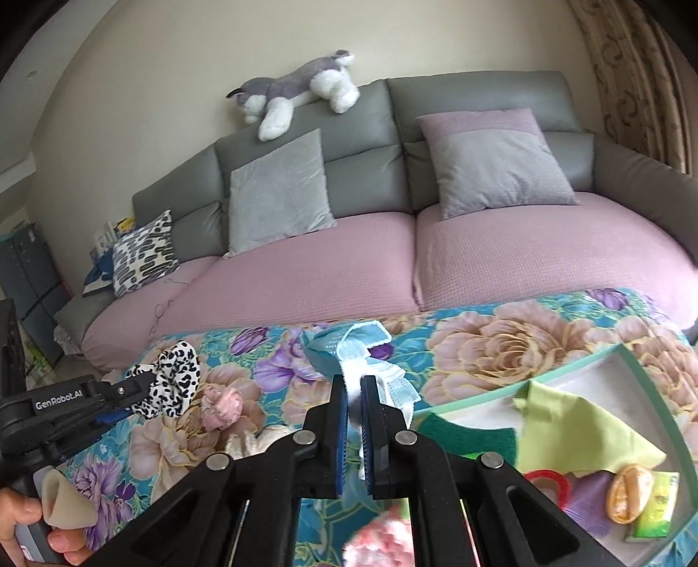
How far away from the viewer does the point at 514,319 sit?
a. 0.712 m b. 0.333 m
b.
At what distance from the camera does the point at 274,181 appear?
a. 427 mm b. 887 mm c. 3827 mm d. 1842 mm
b.
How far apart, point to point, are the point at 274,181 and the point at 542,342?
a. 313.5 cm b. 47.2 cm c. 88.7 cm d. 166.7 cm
c.
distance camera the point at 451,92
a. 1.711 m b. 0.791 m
b.
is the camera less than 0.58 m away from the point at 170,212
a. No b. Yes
a.
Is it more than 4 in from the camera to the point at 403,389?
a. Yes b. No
a.
